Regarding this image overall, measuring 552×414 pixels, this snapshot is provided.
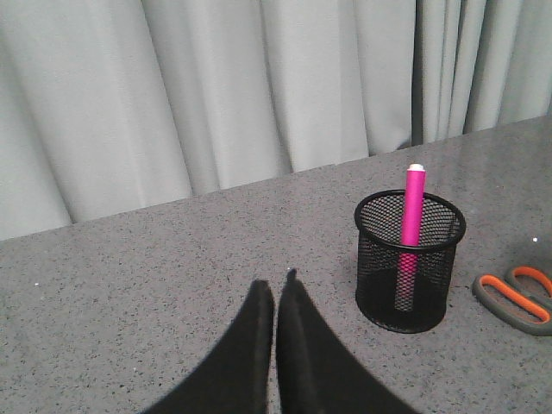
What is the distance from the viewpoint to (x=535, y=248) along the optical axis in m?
0.46

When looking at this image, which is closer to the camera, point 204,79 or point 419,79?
point 204,79

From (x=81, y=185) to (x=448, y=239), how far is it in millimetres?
454

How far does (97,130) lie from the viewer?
53.4cm

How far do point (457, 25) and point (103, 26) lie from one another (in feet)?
1.64

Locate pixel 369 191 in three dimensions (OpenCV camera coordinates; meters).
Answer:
(0.127, 0.003, 0.579)

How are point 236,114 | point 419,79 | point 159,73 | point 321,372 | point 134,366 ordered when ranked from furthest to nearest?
point 419,79, point 236,114, point 159,73, point 134,366, point 321,372

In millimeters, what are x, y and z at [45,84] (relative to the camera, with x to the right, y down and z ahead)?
(-269, -123, 500)

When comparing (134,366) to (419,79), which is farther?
(419,79)

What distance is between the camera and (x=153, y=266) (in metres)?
0.47

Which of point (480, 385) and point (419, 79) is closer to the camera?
point (480, 385)

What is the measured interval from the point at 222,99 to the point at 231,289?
9.63 inches

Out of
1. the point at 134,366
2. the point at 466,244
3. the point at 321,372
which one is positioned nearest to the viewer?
the point at 321,372

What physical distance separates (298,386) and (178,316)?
362mm

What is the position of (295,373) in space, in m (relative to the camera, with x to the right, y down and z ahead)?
(0.003, 0.031, 0.073)

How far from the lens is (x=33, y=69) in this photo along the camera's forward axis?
0.49 meters

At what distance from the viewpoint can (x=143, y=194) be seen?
1.862 feet

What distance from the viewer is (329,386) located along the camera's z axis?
67 millimetres

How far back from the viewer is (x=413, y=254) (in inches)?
12.85

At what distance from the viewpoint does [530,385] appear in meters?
0.32

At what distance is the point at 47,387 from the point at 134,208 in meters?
0.27

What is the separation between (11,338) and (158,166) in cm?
24.7

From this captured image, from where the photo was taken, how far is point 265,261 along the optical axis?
1.534 ft
